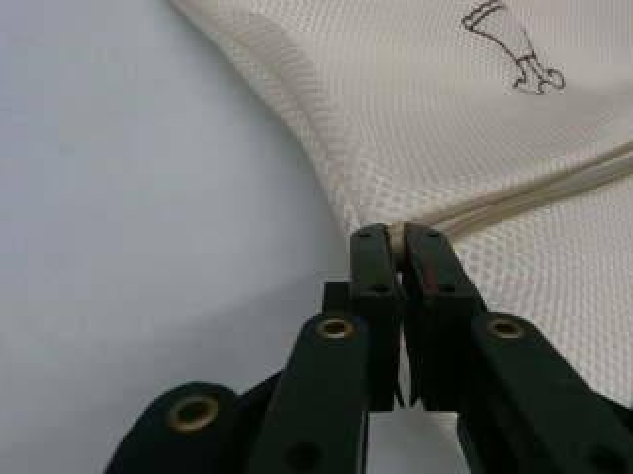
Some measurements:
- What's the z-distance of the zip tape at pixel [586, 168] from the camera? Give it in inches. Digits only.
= 8.0
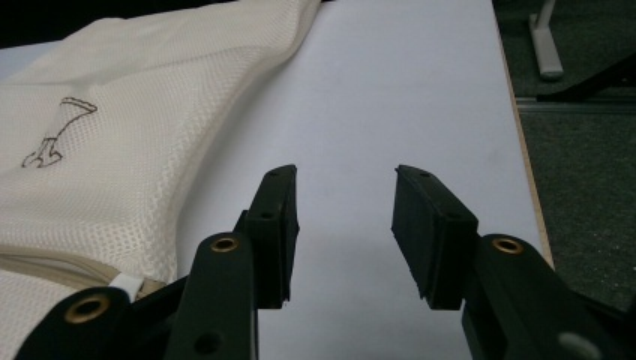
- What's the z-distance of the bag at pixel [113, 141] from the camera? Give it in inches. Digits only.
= 10.2
